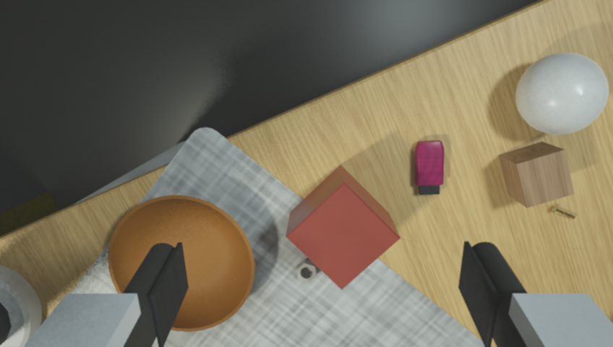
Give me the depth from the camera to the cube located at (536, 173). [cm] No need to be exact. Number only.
34
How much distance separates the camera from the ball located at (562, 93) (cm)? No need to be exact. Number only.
31
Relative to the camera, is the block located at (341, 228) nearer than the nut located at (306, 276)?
yep
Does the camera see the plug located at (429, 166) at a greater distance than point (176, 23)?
nope
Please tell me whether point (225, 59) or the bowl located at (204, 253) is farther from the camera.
point (225, 59)
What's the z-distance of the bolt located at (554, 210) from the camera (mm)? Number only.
382
